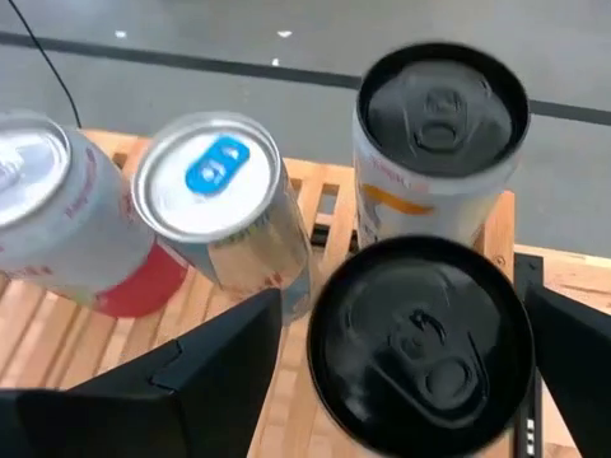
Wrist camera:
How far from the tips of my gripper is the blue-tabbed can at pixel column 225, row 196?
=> about 74 mm
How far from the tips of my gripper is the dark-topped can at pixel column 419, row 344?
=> about 12 mm
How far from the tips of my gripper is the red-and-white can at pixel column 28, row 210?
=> about 148 mm
